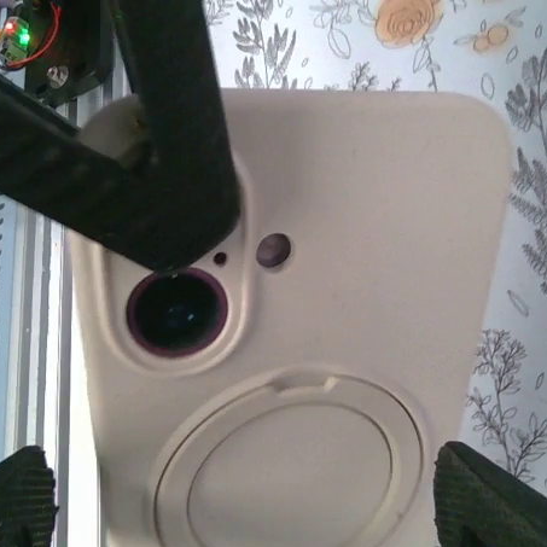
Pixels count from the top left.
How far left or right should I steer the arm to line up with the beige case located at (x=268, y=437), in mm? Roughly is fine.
right 4 millimetres
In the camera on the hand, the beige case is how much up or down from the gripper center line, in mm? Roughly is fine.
up 8 millimetres
